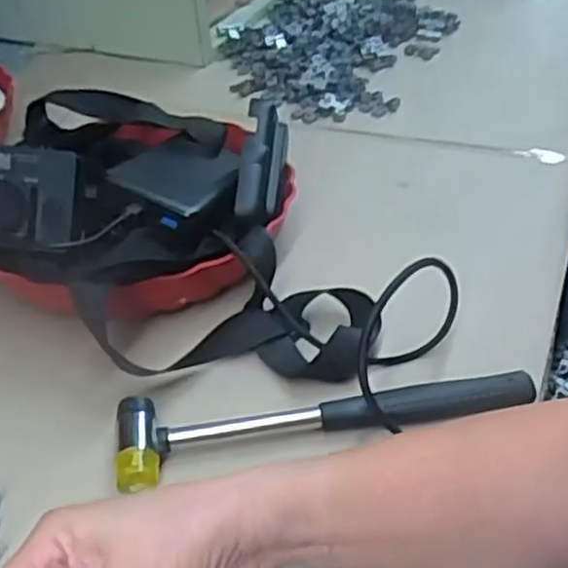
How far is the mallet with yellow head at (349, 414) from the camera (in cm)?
45.0
